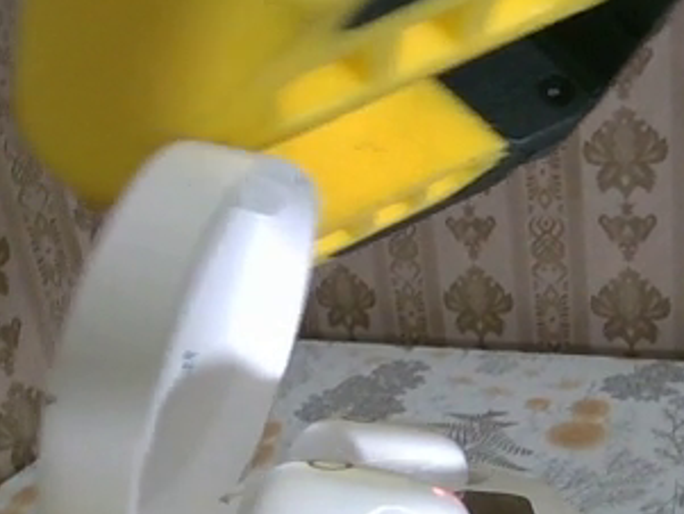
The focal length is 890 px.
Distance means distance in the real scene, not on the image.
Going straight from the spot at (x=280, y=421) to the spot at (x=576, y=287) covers 287 mm.
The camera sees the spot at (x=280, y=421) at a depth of 696 mm.
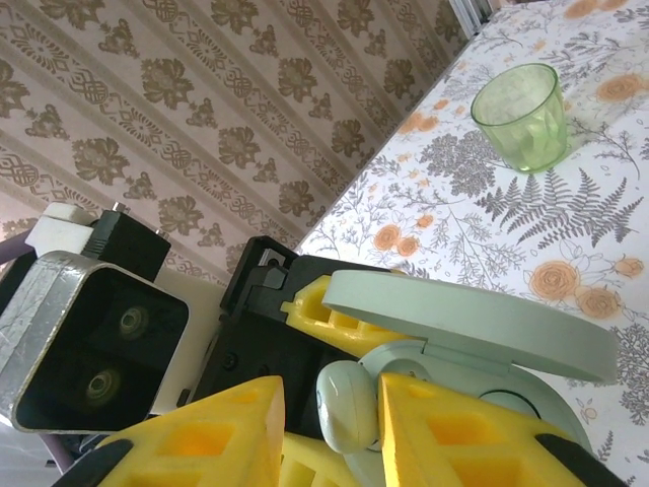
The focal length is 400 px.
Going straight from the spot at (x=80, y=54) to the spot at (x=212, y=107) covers 171 mm.
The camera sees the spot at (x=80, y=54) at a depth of 489 mm.
